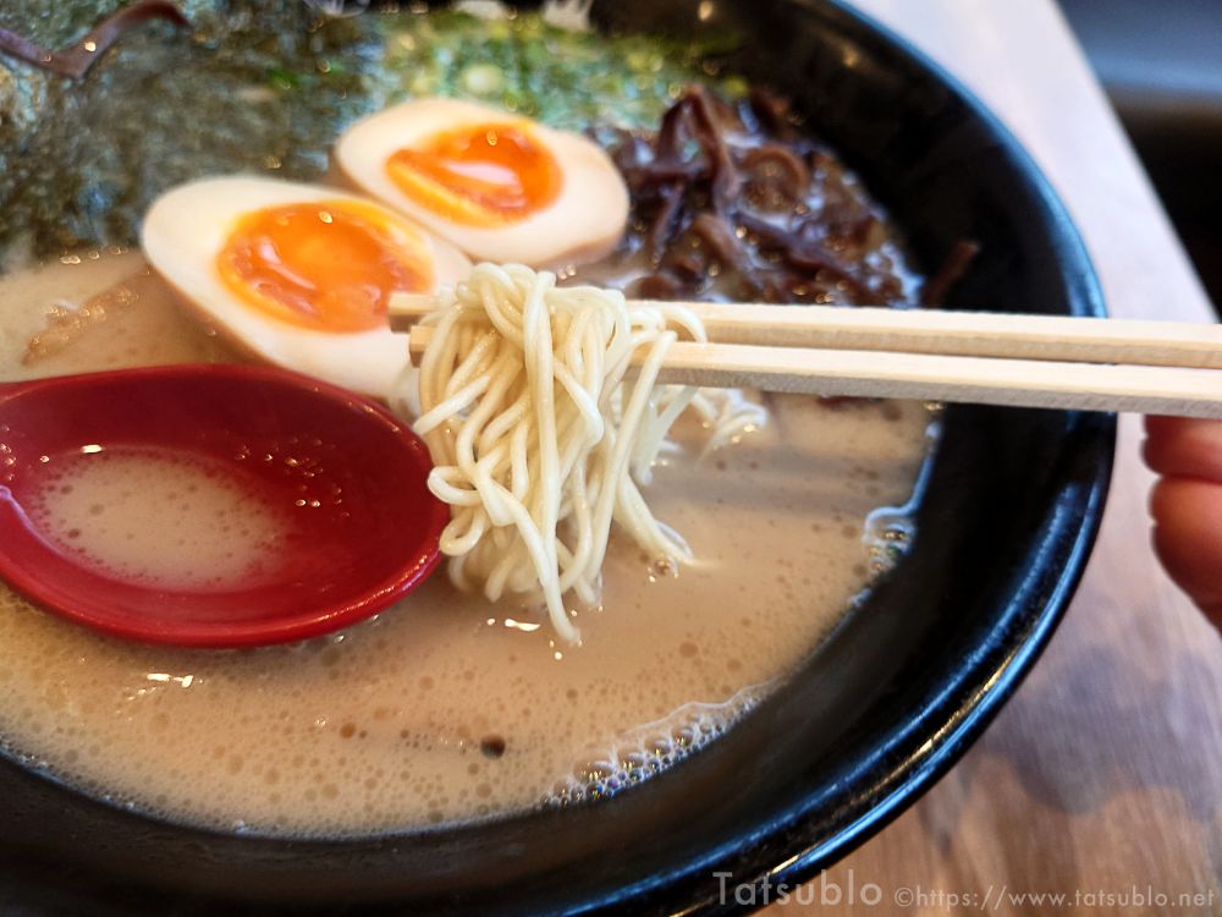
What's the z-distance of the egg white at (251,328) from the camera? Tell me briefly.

Approximately 172 mm.

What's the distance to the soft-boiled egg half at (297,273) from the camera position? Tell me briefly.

Depth: 179 mm.

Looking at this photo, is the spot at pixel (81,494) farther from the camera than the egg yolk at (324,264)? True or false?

false

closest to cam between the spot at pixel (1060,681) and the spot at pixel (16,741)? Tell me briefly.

The spot at pixel (16,741) is nearer the lens.

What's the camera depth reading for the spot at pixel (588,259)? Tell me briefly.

206 mm or so.

